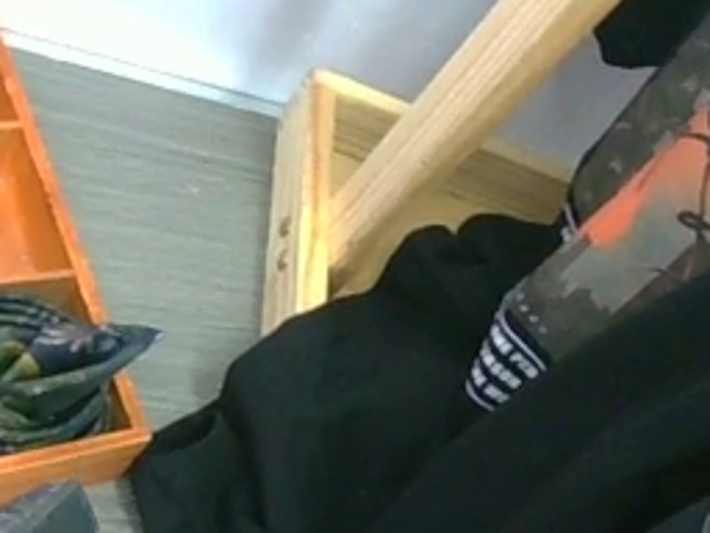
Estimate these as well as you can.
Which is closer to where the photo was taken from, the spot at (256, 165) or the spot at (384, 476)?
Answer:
The spot at (384, 476).
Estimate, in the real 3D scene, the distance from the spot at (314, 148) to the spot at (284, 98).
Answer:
9.7 cm.
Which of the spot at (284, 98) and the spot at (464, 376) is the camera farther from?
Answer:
The spot at (284, 98).
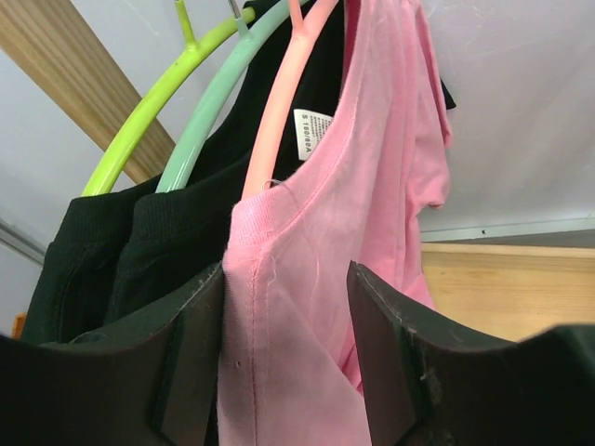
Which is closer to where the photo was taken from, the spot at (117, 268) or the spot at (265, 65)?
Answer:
The spot at (117, 268).
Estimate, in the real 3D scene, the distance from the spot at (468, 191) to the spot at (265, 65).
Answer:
47.0 cm.
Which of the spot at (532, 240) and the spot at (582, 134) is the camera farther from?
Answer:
The spot at (532, 240).
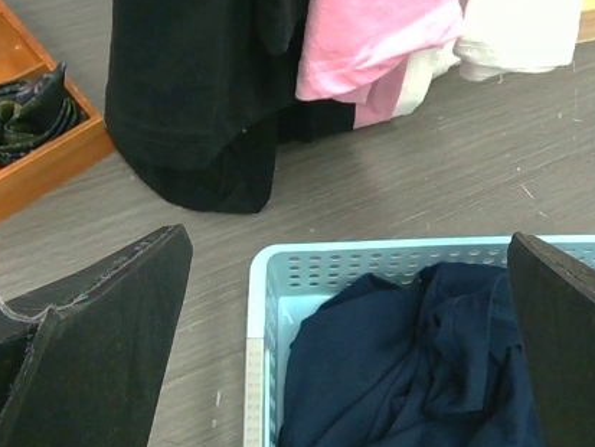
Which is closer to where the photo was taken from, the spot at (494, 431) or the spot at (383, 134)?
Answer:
The spot at (494, 431).
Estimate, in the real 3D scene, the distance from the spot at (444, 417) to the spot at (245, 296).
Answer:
19.2 cm.
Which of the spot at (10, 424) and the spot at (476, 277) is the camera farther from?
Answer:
The spot at (476, 277).
